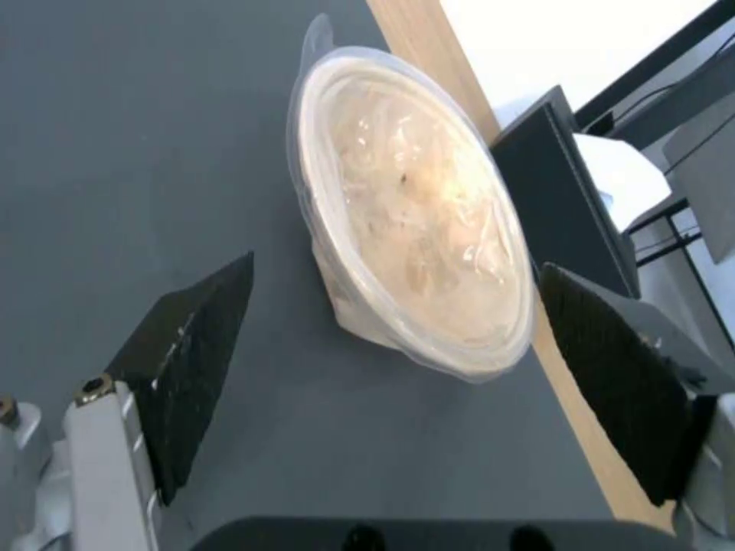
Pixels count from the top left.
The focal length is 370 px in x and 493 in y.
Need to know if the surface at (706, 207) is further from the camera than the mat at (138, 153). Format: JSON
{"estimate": true}
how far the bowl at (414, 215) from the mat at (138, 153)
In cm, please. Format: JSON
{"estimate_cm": 16.9}
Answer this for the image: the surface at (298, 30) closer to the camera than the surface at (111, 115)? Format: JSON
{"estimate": false}
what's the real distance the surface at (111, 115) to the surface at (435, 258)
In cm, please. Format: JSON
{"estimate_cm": 19.6}
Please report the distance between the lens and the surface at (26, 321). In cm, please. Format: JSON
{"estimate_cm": 12.8}
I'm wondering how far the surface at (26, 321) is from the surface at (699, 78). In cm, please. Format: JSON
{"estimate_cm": 76.2}
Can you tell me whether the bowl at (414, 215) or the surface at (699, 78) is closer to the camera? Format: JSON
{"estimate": "bowl at (414, 215)"}
